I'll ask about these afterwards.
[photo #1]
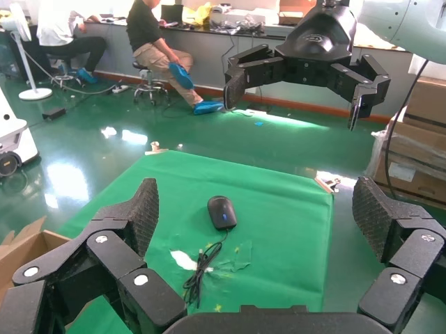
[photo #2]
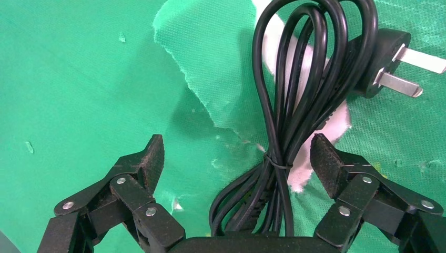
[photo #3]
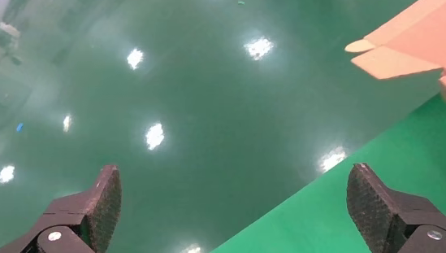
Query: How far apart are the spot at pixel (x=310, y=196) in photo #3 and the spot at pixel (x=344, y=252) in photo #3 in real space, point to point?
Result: 0.073 metres
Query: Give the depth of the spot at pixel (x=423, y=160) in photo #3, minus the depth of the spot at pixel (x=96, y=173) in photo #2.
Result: 0.098 metres
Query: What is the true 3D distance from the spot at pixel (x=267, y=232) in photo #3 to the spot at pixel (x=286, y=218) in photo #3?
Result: 0.030 metres
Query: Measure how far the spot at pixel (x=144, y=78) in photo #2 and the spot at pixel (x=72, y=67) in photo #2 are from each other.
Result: 0.090 metres
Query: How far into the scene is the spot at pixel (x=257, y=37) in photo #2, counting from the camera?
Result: 0.134 metres
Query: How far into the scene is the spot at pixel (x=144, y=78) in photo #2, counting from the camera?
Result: 0.207 metres
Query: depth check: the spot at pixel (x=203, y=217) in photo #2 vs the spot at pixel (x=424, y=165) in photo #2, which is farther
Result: the spot at pixel (x=203, y=217) in photo #2
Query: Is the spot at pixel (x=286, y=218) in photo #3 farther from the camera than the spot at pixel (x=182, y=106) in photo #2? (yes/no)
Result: yes
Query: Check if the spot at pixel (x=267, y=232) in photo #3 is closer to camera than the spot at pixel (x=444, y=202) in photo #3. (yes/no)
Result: no
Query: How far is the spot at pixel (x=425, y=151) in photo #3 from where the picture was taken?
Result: 0.360 metres
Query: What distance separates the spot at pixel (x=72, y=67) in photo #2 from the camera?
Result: 0.234 metres
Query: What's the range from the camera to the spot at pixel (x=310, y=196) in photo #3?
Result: 0.413 metres
